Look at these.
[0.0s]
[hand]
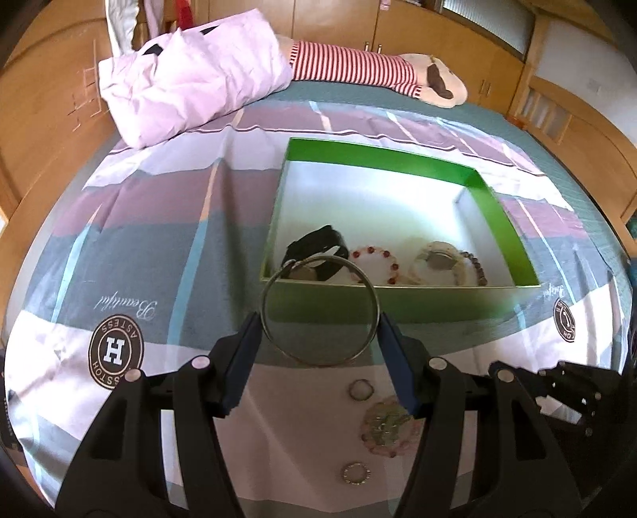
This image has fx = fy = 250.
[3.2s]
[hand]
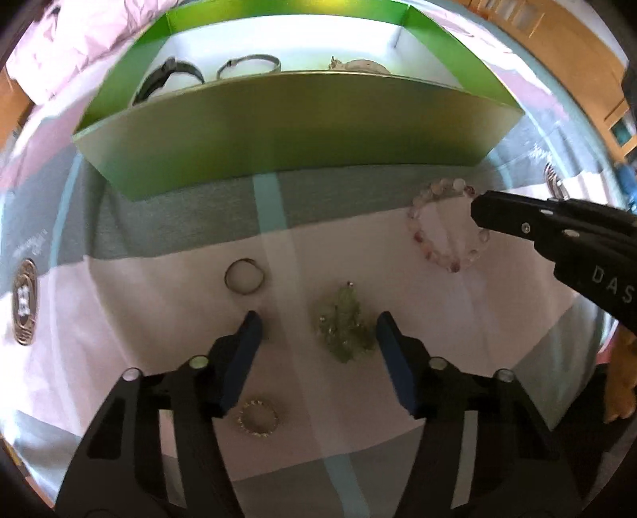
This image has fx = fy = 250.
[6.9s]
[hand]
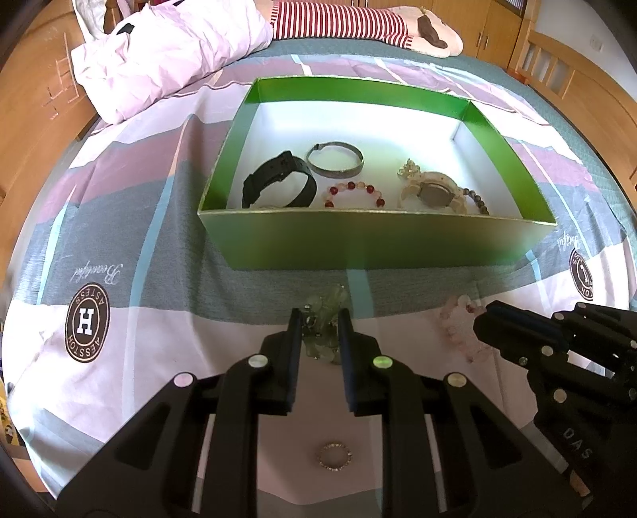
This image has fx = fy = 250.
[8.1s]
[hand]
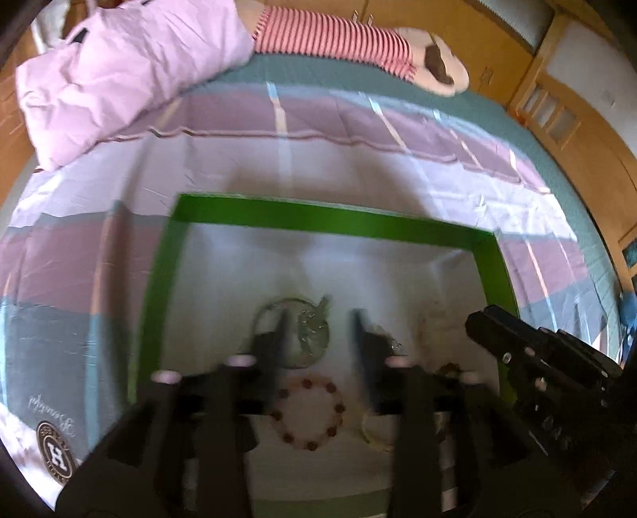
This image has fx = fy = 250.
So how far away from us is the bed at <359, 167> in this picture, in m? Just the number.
0.307
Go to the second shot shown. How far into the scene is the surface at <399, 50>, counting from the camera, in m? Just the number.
0.213
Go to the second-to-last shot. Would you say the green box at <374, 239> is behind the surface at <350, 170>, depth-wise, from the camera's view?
nope
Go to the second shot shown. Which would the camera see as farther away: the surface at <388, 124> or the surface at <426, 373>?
surface at <388, 124>
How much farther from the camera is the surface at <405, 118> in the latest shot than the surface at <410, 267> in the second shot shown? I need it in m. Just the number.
0.282
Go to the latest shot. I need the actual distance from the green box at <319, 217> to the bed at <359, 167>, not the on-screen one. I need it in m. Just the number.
0.167
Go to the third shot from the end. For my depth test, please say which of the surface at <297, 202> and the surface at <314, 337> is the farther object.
surface at <297, 202>
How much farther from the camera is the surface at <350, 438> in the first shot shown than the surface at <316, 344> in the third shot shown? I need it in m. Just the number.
0.025
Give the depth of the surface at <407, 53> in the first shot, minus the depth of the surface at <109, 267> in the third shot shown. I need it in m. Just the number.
0.603
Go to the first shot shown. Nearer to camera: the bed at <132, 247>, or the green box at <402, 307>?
green box
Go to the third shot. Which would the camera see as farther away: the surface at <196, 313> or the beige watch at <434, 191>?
beige watch at <434, 191>
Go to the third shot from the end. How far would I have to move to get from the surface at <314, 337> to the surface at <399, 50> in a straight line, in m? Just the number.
0.327
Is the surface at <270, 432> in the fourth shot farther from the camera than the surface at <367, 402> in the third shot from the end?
yep
